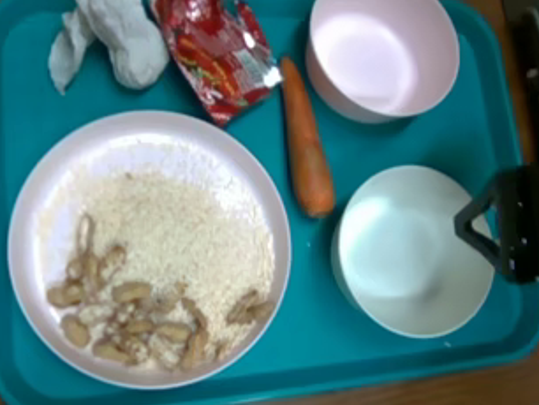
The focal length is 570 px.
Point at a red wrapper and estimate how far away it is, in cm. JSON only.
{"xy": [215, 39], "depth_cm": 42.5}
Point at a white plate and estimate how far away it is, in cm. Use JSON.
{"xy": [117, 147], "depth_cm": 39.7}
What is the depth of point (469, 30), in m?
0.49
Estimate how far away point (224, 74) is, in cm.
40.8
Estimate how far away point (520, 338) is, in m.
0.44
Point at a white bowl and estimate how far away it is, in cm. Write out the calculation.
Pixel: (414, 277)
Edge pixels: (382, 173), (434, 337)
Span in pixels = √((434 - 382)² + (337 - 173)²) = 172 px
Physical span ≈ 11.9 cm
Distance = focal length × physical span / span in pixels = 570 × 11.9 / 172 = 39.4 cm
